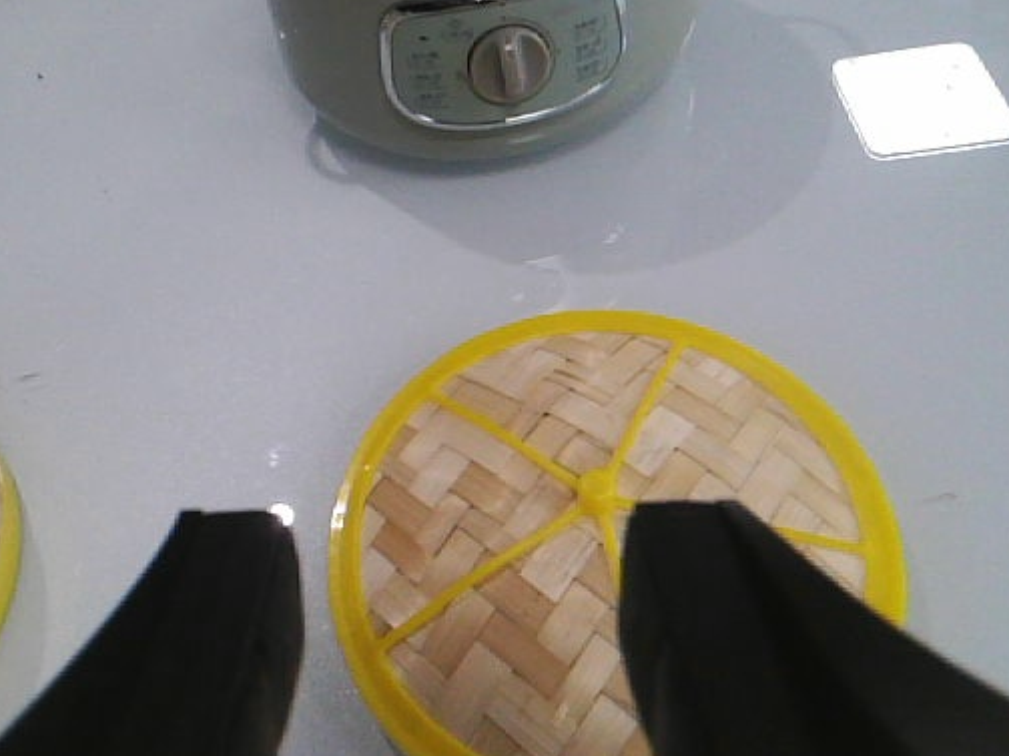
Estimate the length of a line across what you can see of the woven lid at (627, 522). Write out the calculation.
True size ≈ 22.0 cm
Edge pixels: (380, 718), (800, 385)
Size in pixels = √((800 − 380)² + (718 − 385)²) = 536 px
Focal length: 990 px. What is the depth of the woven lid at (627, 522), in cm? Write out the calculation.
Distance from the camera = focal length × true size ÷ size in pixels = 990 × 22.0 ÷ 536 = 40.6 cm
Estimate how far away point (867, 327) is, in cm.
46.4
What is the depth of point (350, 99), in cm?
53.6
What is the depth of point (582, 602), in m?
0.36
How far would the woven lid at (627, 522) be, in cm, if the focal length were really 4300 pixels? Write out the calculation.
Distance from the camera = focal length × true size ÷ size in pixels = 4300 × 22.0 ÷ 536 = 176.5 cm
